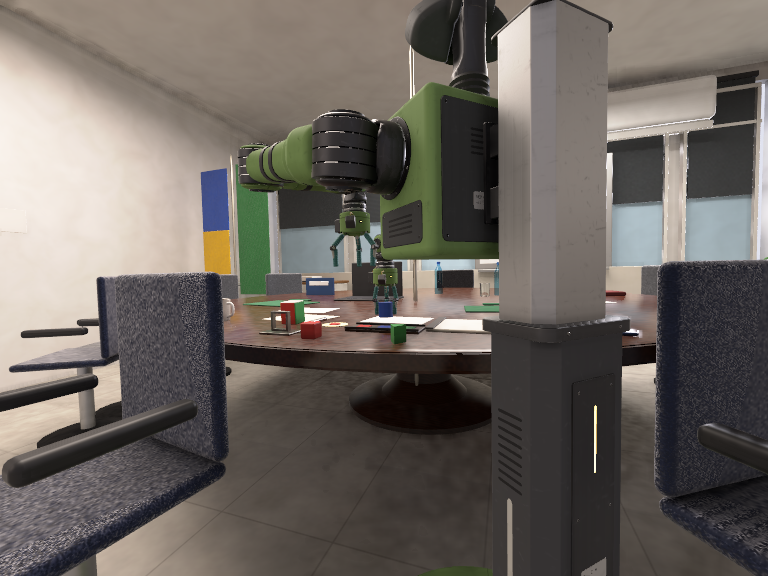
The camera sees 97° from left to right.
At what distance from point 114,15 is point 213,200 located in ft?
6.231

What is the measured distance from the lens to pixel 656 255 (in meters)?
4.288

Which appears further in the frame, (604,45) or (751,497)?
(751,497)

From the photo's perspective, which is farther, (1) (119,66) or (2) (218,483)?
(1) (119,66)

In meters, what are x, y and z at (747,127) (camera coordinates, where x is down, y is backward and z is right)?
(-1.843, -3.900, 4.174)

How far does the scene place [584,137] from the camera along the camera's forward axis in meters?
0.394

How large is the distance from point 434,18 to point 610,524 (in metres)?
0.764

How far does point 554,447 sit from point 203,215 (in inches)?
195.30

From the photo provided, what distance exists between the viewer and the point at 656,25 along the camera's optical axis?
10.743ft

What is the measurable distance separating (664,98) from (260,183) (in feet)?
17.134

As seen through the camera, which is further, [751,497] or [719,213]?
[719,213]

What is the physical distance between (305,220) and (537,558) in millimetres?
5937

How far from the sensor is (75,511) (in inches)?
25.33

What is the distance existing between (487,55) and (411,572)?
1.386 m

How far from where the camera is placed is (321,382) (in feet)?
9.622

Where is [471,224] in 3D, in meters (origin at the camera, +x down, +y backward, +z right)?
(-0.087, -0.468, 0.120)

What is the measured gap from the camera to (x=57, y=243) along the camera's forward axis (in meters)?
3.221

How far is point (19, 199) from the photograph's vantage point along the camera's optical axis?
9.746 feet

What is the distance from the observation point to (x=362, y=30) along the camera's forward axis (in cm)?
325.9

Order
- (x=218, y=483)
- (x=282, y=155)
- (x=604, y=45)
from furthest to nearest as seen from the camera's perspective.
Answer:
(x=218, y=483) → (x=282, y=155) → (x=604, y=45)

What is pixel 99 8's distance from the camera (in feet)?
9.600

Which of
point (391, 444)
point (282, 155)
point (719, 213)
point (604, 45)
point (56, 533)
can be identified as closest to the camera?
point (604, 45)

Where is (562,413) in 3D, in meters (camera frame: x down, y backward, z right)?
(0.137, -0.371, 0.195)
